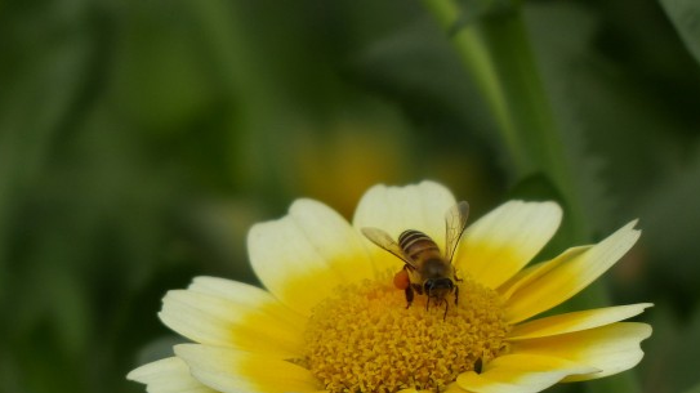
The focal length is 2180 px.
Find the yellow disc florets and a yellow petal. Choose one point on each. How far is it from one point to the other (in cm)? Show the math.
Yellow disc florets: pixel (401, 339), depth ~ 24.9 cm
Yellow petal: pixel (246, 373), depth ~ 24.3 cm
Offset across the image ~ 1.8 cm
Depth offset = 24.9 - 24.3 = 0.6 cm
Total distance = sqrt(offset across the image**2 + depth offset**2) = sqrt(1.8**2 + 0.6**2) = 1.9 cm
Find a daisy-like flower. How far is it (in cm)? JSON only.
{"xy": [375, 329], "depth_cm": 25.2}
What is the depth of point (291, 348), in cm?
25.7
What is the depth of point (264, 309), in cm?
26.3
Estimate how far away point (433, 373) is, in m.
0.244
